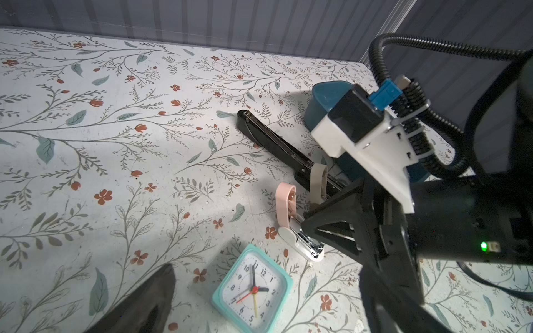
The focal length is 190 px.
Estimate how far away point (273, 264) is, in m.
0.196
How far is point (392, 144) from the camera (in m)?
0.142
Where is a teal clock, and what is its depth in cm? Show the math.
Position in the image: (252, 292)
Edges: (227, 274), (281, 311)
Size in the image = sqrt((281 - 227)**2 + (311 - 274)**2) = 65 px
Actual size ~ 6.0 cm
Depth = focal length * actual size / size in the image = 190 * 6.0 / 65 = 17.5 cm
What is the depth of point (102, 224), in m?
0.195
